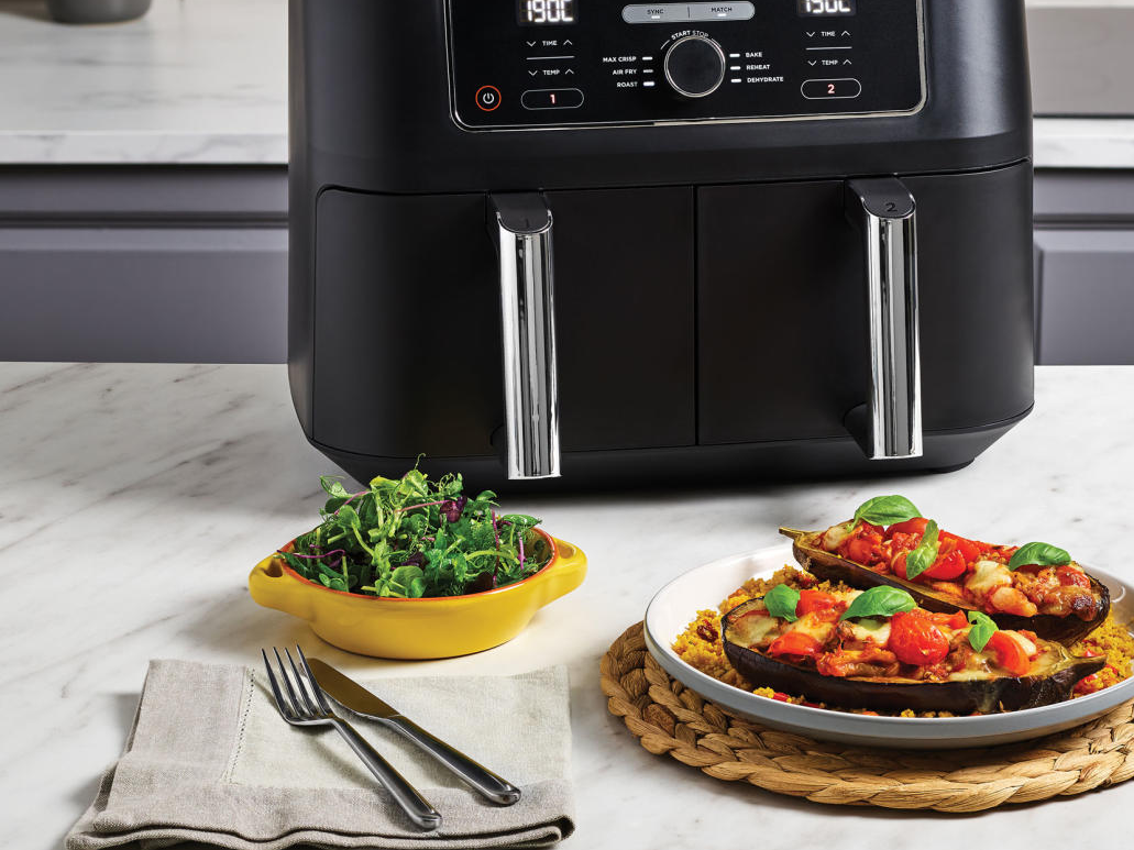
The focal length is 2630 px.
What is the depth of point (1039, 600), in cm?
122.9
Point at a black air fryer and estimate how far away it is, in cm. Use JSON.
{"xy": [656, 170], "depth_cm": 145.0}
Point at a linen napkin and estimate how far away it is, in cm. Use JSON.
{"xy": [314, 771], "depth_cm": 116.0}
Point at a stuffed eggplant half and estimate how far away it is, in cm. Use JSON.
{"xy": [893, 654], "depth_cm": 118.0}
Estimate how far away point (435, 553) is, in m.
1.282
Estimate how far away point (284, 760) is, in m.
1.168
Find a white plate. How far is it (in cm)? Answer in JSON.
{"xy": [895, 728], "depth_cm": 114.0}
